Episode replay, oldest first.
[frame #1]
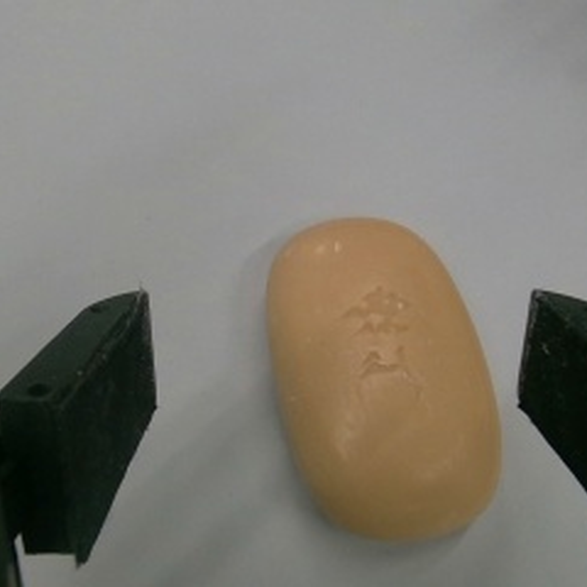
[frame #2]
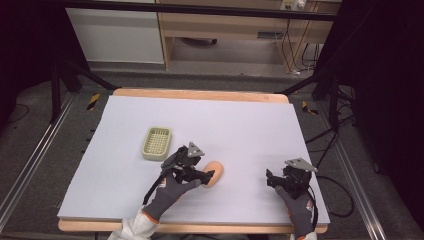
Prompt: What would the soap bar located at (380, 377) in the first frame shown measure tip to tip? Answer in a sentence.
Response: It's 8.7 cm long.

